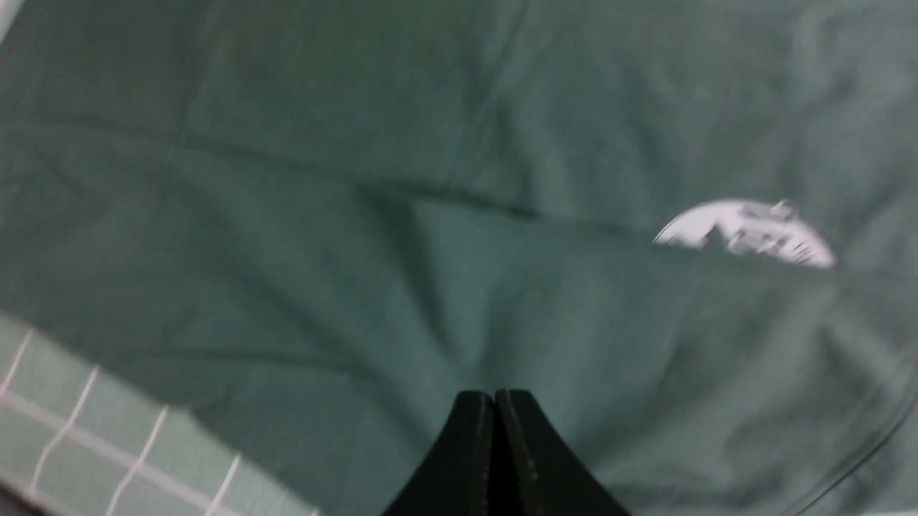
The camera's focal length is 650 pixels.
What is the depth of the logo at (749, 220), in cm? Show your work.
Physical size ≈ 2.5 cm
Edge pixels: (744, 253), (752, 201)
Apparent size = √((752 − 744)² + (253 − 201)²) = 53 px
Distance = focal length × physical size / apparent size = 650 × 2.5 / 53 = 30.7 cm
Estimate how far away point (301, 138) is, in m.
0.356
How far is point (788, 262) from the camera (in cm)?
29.0
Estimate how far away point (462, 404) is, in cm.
10.7
